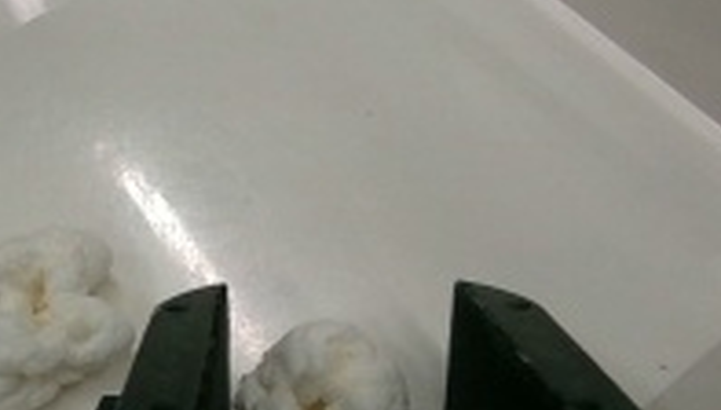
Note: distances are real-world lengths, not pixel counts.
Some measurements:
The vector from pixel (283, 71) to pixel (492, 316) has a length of 8 cm.
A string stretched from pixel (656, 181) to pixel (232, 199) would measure 7 cm.
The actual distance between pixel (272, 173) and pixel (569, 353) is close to 7 cm.
